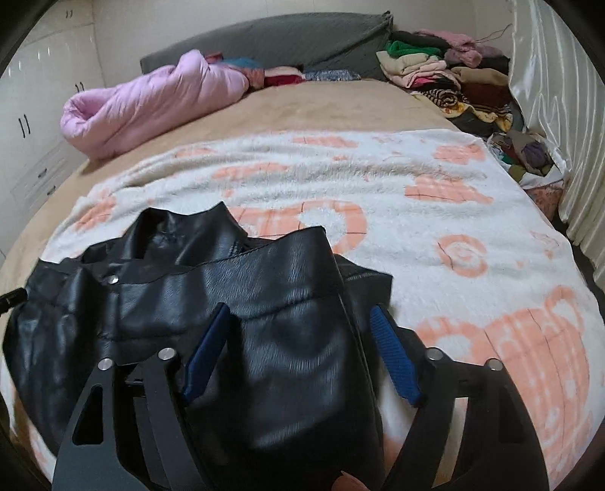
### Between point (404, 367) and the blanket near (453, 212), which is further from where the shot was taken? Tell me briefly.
The blanket near (453, 212).

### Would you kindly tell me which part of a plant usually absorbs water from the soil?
The roots usually absorb water from the soil.

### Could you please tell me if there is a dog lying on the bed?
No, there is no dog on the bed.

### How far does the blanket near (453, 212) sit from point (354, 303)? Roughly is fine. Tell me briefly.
Roughly 21 cm in a straight line.

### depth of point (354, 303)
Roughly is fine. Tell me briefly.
14 cm from the camera.

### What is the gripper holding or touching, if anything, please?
It seems to be at a black leather-like item

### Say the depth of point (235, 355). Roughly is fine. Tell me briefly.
It's roughly 11 cm from the lens.

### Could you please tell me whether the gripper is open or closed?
Open

